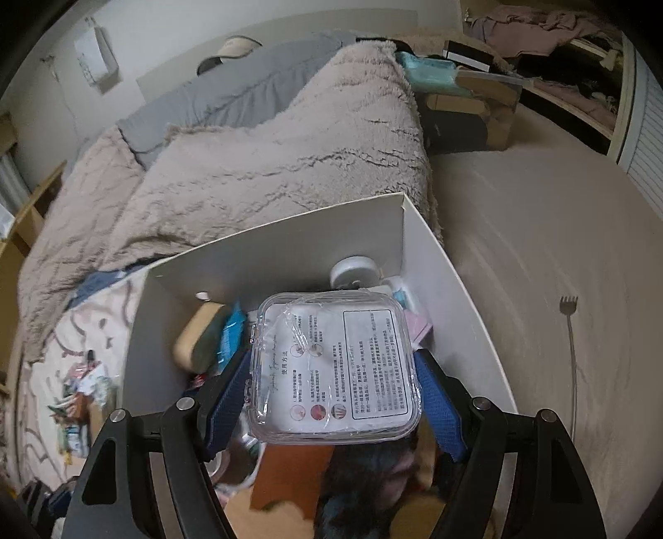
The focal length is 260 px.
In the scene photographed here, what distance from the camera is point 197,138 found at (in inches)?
19.79

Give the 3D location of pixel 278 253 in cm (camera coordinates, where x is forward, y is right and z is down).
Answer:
(23.4, -5.2, -3.1)

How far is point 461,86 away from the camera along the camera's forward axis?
0.320m

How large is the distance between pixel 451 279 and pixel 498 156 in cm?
47.9

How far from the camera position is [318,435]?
91mm

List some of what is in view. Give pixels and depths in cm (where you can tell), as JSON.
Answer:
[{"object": "container", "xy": [286, 253], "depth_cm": 23.6}, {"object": "clear plastic case", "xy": [333, 365]}, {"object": "back scratcher", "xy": [571, 353]}]

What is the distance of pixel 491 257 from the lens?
0.971ft

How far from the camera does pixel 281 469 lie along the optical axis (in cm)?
13.6

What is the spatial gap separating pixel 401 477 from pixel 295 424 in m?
0.084

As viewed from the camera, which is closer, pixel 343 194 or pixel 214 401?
pixel 214 401

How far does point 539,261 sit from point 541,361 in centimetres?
14.6

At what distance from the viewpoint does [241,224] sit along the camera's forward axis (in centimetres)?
28.2

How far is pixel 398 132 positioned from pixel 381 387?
260 millimetres

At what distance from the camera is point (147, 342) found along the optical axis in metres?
0.186

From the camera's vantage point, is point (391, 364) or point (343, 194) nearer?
point (391, 364)

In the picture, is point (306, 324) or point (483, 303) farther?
point (483, 303)

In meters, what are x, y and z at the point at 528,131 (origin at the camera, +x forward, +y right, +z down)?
(0.470, 0.559, -0.444)

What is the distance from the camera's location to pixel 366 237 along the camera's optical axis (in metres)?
0.235
